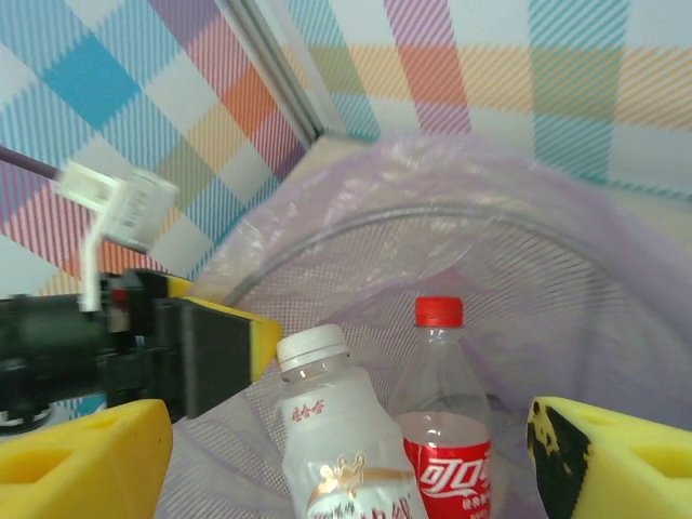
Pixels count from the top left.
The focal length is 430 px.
required lateral move for the red cap located at (436, 310):
Right
the red cap located at (436, 310) approach-axis distance ahead of gripper:
15.0 cm
Vertical end effector aim correction toward the bottle located at (347, 467) (wrist cam):
Down
axial distance tip to the bottle located at (347, 467):
7.3 cm
